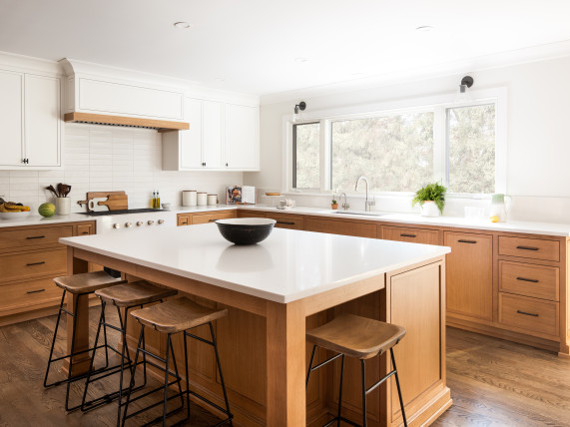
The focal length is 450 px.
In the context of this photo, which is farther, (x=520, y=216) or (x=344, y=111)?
(x=344, y=111)

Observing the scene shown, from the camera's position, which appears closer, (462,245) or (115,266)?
(115,266)

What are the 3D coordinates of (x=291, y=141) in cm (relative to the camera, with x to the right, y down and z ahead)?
(9, -101, 632)

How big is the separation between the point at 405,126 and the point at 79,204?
381cm

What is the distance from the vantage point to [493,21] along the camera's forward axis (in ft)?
11.2

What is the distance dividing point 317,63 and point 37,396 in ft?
12.2

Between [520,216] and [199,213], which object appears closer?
[520,216]

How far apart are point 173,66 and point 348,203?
8.58 ft

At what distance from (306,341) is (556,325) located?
2466 mm

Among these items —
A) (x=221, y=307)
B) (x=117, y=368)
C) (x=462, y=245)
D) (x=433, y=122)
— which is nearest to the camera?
(x=221, y=307)

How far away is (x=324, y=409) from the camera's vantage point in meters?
2.49

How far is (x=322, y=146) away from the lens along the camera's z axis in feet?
19.6

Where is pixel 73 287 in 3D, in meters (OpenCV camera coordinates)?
(-1.26, 0.44, 2.68)

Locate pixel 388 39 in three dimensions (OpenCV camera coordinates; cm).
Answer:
(86, -145, 382)

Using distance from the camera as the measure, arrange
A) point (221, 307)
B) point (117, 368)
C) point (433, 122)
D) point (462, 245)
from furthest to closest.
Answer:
1. point (433, 122)
2. point (462, 245)
3. point (117, 368)
4. point (221, 307)

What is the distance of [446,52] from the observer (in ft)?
13.9

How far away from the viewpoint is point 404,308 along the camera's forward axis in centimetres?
236

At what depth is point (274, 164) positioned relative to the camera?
6498 mm

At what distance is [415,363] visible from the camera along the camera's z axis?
8.09ft

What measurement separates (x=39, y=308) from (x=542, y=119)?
5.00 meters

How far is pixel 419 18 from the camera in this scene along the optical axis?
132 inches

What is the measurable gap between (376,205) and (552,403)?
2982 millimetres

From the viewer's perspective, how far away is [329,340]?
6.36ft
